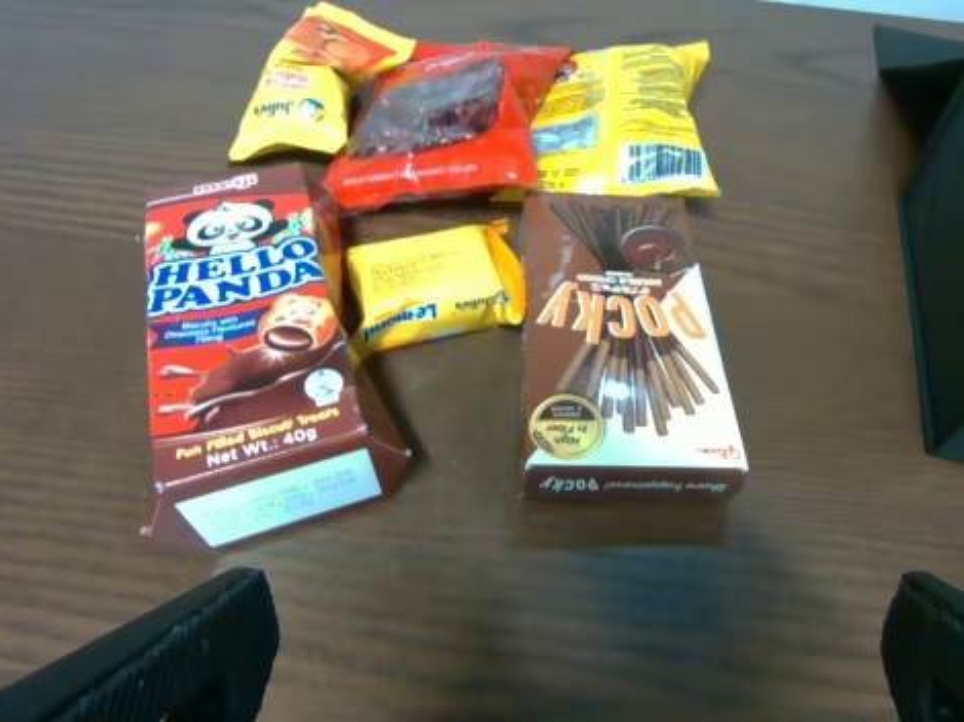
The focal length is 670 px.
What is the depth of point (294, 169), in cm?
26.6
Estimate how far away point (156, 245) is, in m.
0.23
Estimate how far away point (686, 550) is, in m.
0.23
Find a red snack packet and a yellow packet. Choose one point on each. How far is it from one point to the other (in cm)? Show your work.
Red snack packet: at (439, 144), depth ~ 30.8 cm
Yellow packet: at (435, 279), depth ~ 26.6 cm
Offset across the image ~ 6.9 cm
Depth offset = 30.8 - 26.6 = 4.2 cm
Straight-line distance = sqrt(offset across the image**2 + depth offset**2) = sqrt(6.9**2 + 4.2**2) = 8.1 cm
